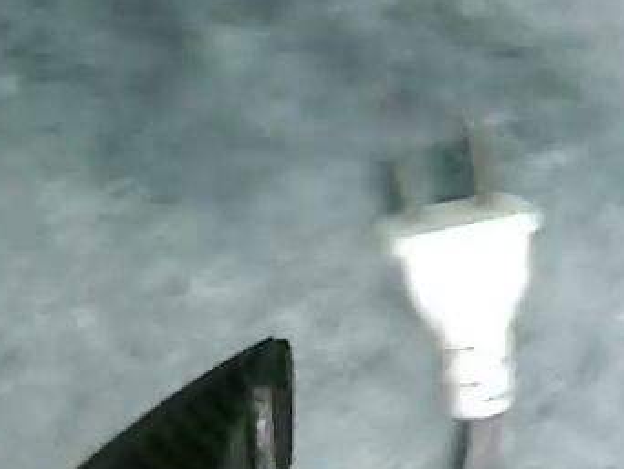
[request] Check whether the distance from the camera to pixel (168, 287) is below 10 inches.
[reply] yep
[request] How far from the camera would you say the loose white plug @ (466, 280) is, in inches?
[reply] 5.7 inches
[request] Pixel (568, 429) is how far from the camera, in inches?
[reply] 6.6 inches
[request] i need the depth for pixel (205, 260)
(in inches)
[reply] 6.1 inches
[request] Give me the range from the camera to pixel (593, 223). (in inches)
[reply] 6.1 inches
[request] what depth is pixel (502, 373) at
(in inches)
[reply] 6.1 inches
